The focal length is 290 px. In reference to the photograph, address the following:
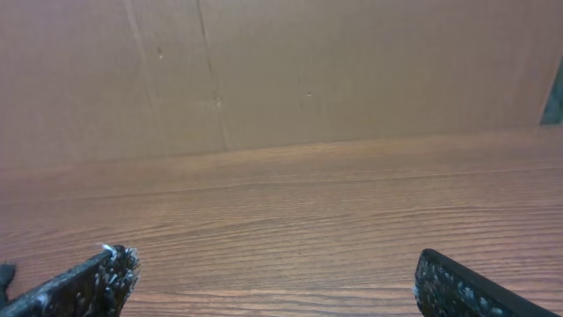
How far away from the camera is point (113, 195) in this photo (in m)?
0.524

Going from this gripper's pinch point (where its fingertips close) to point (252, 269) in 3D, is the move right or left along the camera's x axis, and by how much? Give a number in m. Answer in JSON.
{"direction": "left", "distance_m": 0.031}

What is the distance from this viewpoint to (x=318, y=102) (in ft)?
1.928

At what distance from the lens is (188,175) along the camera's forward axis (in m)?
0.557

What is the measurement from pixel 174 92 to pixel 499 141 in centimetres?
64.8

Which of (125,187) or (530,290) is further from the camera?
(125,187)

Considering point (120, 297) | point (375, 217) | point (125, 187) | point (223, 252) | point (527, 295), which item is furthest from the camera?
point (125, 187)

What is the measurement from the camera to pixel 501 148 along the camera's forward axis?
510mm

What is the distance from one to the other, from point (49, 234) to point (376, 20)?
64.9 centimetres

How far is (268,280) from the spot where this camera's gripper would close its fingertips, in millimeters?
238

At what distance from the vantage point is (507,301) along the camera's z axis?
6.1 centimetres

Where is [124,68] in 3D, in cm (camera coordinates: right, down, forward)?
(-31.8, -18.2, 58.4)

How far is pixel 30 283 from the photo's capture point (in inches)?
13.72

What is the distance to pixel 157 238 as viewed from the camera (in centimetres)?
39.8

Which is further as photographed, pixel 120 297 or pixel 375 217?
pixel 375 217

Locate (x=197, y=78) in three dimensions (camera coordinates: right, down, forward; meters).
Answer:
(-0.167, -0.160, 0.584)

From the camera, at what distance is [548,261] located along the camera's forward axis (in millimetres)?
289

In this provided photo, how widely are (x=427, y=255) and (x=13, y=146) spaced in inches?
35.74

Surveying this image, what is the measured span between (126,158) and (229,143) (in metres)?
0.255

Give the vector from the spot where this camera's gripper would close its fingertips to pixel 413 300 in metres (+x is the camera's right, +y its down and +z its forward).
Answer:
(0.127, 0.101, 0.174)

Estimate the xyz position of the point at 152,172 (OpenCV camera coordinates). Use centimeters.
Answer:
(-26.4, 3.2, 59.4)

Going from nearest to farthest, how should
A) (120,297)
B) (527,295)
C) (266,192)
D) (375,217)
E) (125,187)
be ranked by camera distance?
(120,297) < (527,295) < (375,217) < (266,192) < (125,187)

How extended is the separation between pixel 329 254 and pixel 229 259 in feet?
0.394

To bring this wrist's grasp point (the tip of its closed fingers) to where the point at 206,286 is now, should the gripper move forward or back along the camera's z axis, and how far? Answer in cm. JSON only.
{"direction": "forward", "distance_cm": 21.7}

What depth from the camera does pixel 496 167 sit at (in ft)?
1.495

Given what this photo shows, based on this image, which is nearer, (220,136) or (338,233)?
(338,233)

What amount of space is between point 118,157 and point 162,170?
16.4 centimetres
